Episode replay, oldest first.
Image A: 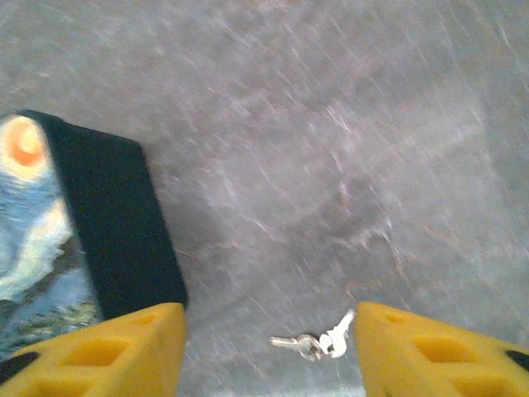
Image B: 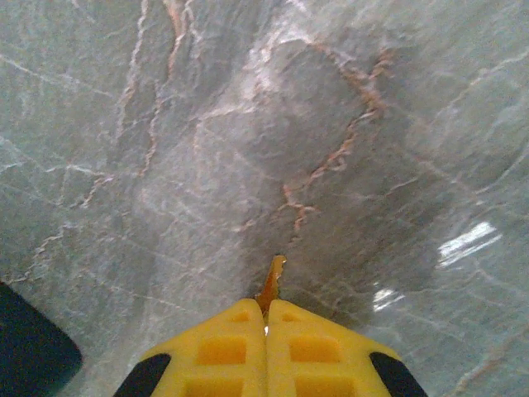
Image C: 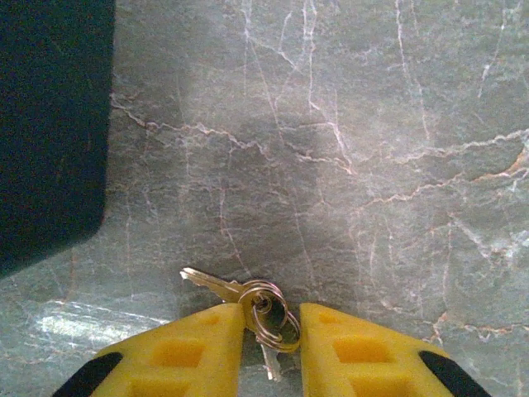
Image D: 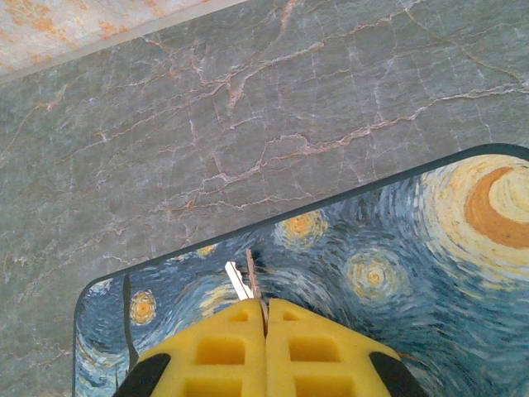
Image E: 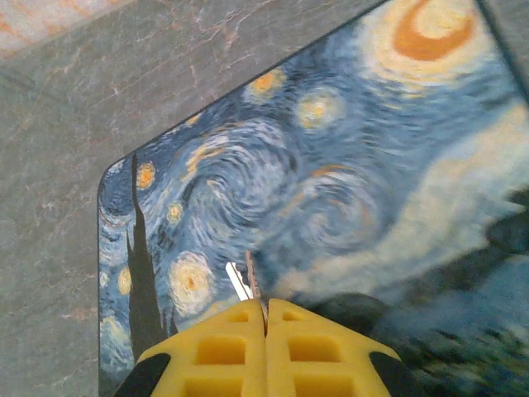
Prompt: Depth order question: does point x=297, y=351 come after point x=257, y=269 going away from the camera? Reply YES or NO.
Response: NO.

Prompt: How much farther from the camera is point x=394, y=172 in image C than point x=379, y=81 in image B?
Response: 2.0 centimetres.

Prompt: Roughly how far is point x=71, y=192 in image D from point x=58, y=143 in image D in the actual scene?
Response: Around 6.6 centimetres.

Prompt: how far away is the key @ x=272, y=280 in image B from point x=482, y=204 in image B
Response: Around 5.6 centimetres.

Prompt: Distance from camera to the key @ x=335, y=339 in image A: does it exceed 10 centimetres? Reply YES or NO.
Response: YES.

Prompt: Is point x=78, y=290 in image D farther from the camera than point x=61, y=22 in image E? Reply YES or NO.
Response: NO.

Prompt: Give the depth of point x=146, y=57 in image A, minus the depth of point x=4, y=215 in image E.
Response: -16.0 centimetres.

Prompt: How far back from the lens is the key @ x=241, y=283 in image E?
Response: Around 10.8 centimetres.

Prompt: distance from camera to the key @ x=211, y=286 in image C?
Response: Around 9.3 centimetres.

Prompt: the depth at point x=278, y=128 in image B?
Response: Around 7.8 centimetres.

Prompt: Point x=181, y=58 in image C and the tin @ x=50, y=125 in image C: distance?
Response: Around 3.8 centimetres.

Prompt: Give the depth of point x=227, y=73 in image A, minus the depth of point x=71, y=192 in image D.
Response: -8.5 centimetres.

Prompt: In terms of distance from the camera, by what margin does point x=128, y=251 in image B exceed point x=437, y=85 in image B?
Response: Around 3.3 centimetres.

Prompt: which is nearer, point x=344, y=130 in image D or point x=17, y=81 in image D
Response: Point x=344, y=130 in image D.

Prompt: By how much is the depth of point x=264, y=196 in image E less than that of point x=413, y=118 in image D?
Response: 5.6 centimetres.

